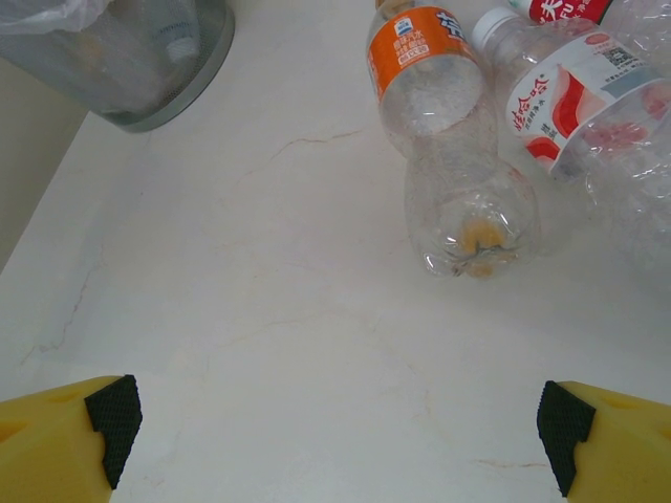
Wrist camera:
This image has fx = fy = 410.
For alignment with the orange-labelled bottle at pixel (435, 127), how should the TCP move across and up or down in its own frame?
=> To line the gripper up with the orange-labelled bottle at pixel (435, 127) in its own frame, it should move 5.7 cm right and 2.9 cm up.
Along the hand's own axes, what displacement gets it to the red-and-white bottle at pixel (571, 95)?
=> Relative to the jaws and in their own frame, the red-and-white bottle at pixel (571, 95) is 11.9 cm right, 5.0 cm up and 15.4 cm forward.
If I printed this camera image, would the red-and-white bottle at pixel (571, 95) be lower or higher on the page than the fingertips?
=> The red-and-white bottle at pixel (571, 95) is higher in the camera image.
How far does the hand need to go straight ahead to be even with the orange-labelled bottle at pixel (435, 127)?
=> Depth-wise, along the approach, the orange-labelled bottle at pixel (435, 127) lies in front of the fingers by 18.3 cm.
